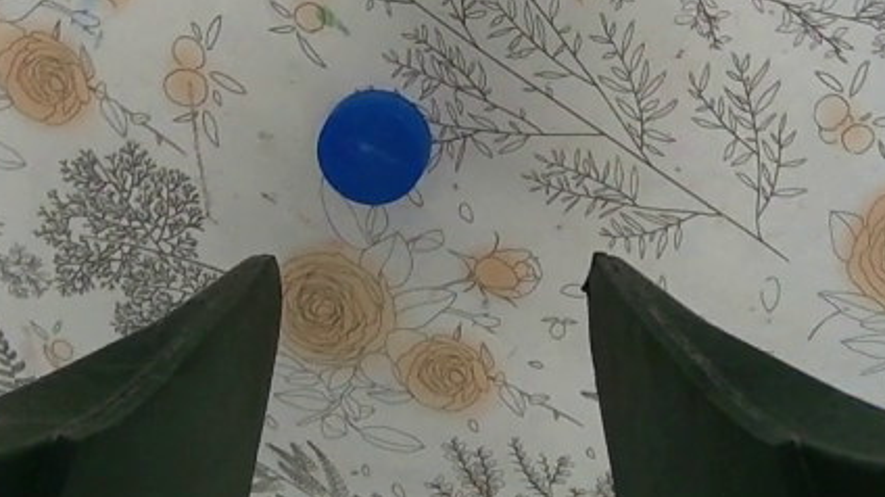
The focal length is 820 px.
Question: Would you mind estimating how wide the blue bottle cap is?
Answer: Roughly 1.2 inches.

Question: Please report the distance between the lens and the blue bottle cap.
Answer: Roughly 8.5 inches.

